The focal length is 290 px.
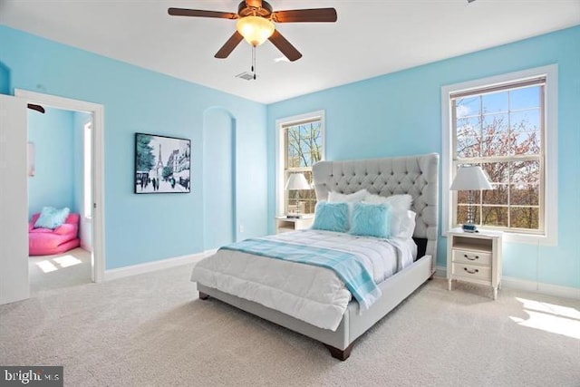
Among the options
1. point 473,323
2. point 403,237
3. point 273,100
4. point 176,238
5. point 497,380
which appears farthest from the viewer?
point 273,100

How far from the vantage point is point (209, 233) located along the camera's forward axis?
508cm

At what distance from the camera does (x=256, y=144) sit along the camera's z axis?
227 inches

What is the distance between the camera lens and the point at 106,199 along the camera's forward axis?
377cm

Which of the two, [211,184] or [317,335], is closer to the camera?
[317,335]

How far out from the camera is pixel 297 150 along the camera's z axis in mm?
5641

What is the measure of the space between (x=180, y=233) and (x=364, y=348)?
332 centimetres

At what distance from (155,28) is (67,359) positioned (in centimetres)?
304

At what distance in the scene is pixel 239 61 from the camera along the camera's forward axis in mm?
3867

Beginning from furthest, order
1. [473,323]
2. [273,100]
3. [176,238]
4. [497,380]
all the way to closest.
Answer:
1. [273,100]
2. [176,238]
3. [473,323]
4. [497,380]

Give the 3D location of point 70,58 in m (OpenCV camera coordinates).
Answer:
(-2.59, -1.59, 3.46)

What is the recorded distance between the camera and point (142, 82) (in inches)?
161

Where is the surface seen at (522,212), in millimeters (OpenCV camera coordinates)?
(2719, 223, 3441)

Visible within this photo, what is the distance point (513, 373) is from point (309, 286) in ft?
4.58

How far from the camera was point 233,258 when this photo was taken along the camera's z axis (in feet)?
9.26

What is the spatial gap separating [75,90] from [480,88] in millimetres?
4909

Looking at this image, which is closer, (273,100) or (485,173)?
(485,173)

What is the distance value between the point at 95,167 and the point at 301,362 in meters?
3.35

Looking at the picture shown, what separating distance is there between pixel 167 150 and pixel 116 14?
6.22 feet

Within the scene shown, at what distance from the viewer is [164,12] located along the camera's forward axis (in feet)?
9.13

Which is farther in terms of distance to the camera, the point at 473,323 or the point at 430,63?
the point at 430,63

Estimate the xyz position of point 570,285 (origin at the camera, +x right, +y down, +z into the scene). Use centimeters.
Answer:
(296, 97, 310)

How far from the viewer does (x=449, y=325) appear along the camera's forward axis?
2514 millimetres
